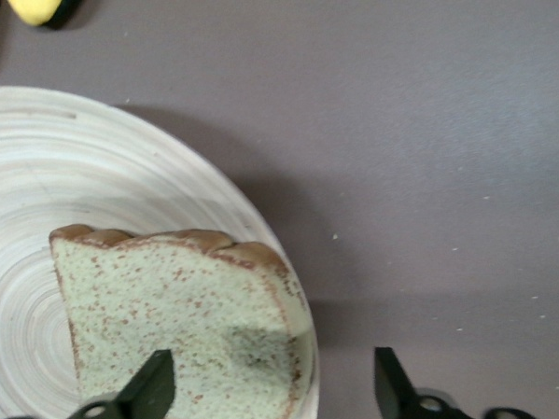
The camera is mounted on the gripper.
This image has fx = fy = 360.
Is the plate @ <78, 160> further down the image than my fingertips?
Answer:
No.
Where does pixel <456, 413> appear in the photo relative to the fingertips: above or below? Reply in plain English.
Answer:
In the photo, pixel <456, 413> is below the fingertips.
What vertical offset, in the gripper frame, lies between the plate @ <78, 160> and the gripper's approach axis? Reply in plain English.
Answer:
Jog 9.1 cm up.
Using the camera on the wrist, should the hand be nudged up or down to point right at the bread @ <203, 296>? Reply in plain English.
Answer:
Up, toward the bread @ <203, 296>.
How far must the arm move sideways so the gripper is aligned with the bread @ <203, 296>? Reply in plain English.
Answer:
Roughly 3.5 cm to the left.
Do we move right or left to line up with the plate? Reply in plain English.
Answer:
Left!
